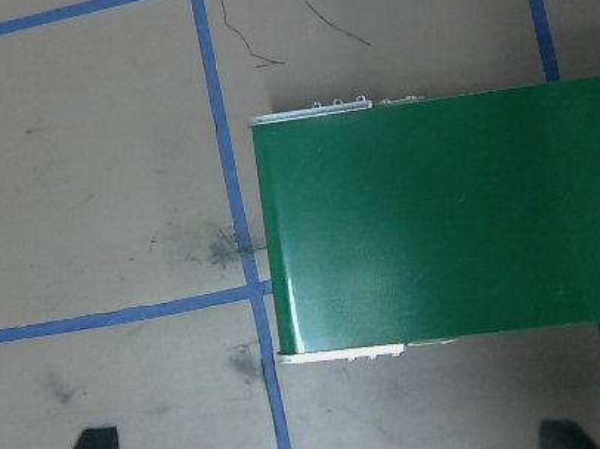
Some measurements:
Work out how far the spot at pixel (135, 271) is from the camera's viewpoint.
52.4 cm
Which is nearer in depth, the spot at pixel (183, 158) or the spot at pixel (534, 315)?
the spot at pixel (534, 315)
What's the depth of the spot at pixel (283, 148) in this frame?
44.0 cm
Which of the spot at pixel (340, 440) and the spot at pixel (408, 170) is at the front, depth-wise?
the spot at pixel (408, 170)
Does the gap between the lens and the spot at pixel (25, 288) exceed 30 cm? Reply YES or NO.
YES
